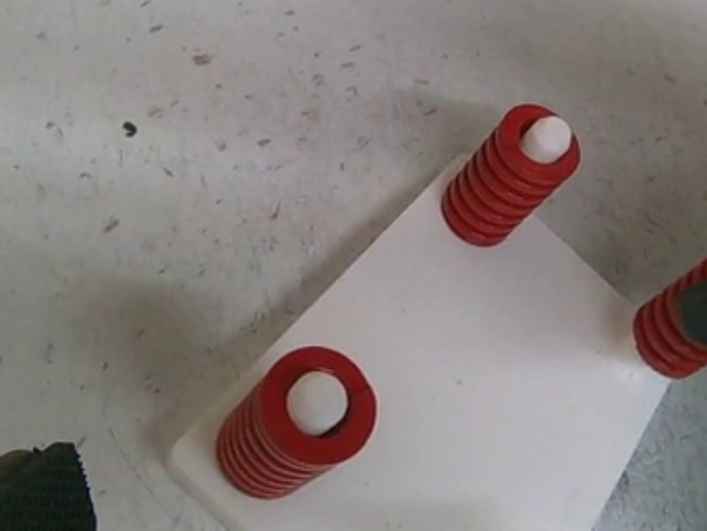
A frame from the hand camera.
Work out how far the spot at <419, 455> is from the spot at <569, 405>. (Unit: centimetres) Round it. 6 centimeters
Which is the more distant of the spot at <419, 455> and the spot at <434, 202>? The spot at <434, 202>
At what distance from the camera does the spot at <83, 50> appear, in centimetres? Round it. 30 centimeters
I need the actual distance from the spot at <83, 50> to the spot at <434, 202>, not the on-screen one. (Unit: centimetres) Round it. 14 centimeters
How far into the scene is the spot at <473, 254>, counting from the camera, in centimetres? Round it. 30 centimeters
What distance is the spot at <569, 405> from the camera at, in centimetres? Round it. 29 centimeters
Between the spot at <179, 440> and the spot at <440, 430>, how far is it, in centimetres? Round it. 8 centimeters
